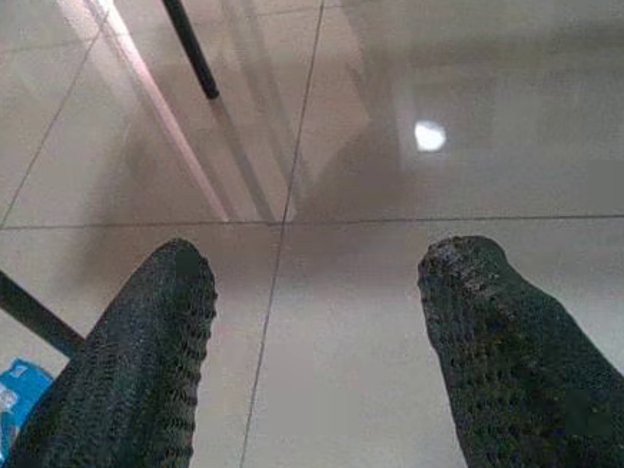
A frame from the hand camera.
1. Find the distance between the spot at pixel (x=119, y=115) and the camera.
1142 millimetres
2. So how far is the spot at pixel (x=533, y=85) from the spot at pixel (x=49, y=222)?
855 millimetres
3. I'd like the distance from the camera to the spot at pixel (x=272, y=422).
727 millimetres
